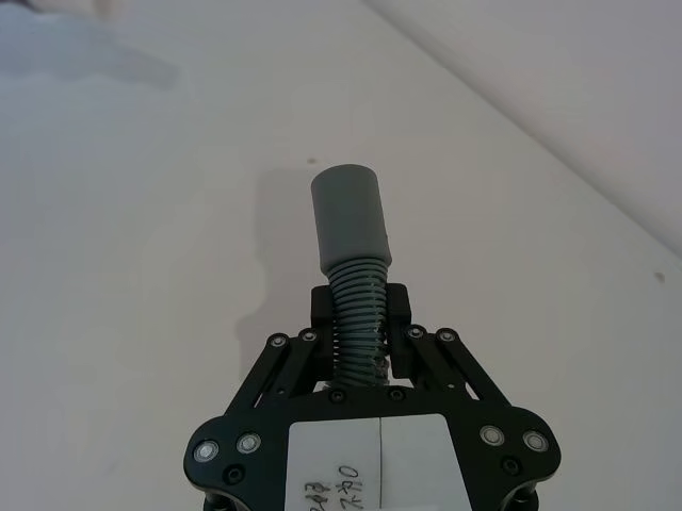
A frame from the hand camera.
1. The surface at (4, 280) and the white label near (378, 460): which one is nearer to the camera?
The white label near (378, 460).
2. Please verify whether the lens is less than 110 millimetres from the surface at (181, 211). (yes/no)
No.
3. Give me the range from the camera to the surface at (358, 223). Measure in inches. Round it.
6 inches.
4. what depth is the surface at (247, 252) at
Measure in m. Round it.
0.23 metres.
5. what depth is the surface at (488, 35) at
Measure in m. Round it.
0.33 metres.
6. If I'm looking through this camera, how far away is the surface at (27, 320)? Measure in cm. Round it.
20 centimetres.
